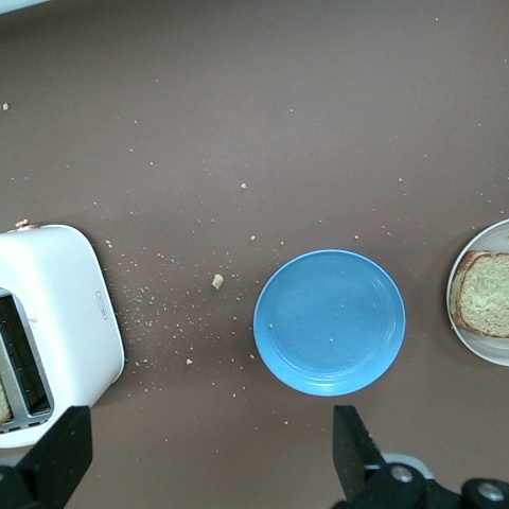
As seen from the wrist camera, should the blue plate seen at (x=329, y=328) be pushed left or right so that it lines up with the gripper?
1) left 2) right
1)
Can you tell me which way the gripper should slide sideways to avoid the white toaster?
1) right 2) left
1)
